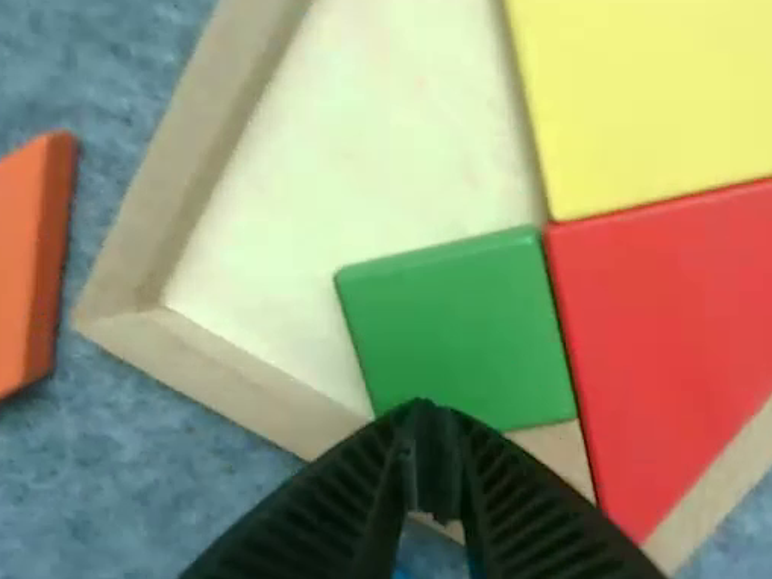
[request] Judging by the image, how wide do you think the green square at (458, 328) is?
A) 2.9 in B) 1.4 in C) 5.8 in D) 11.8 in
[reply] B)
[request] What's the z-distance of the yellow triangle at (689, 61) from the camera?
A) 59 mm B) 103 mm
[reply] B)
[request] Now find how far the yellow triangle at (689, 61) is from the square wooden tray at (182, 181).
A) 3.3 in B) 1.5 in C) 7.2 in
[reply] A)
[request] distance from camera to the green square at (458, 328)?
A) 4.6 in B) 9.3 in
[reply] A)
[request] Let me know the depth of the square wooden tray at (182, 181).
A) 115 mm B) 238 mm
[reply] A)
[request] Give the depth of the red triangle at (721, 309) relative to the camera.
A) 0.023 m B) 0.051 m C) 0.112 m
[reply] C)
